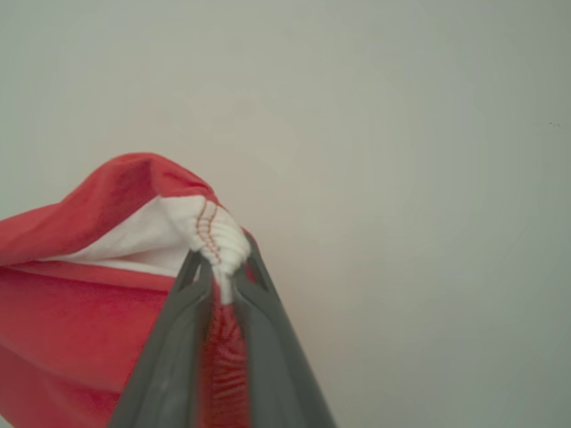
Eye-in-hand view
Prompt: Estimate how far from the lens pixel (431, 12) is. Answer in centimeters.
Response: 30.1 cm

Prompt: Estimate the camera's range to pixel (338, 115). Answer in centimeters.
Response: 32.4 cm

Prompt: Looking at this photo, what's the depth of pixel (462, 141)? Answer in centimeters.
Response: 31.7 cm

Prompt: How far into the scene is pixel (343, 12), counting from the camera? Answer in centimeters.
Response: 31.0 cm

